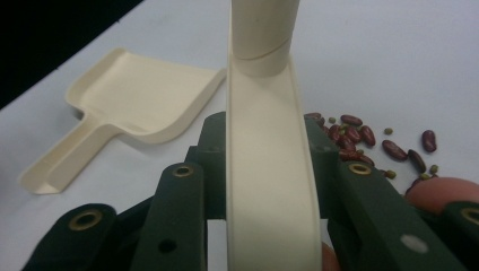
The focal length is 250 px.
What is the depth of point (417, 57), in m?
0.202
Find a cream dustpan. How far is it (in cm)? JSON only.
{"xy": [140, 96], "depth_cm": 26.3}
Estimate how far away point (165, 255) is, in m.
0.046
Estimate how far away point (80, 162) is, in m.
0.217
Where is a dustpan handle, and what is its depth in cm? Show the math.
Location: (45, 178)
Edges: (32, 192), (101, 123)
Size in pixels = sqrt((101 - 32)^2 + (192 - 123)^2) = 98 px
Physical size ≈ 8.2 cm
Depth = focal length * physical size / size in pixels = 250 * 8.2 / 98 = 20.9 cm
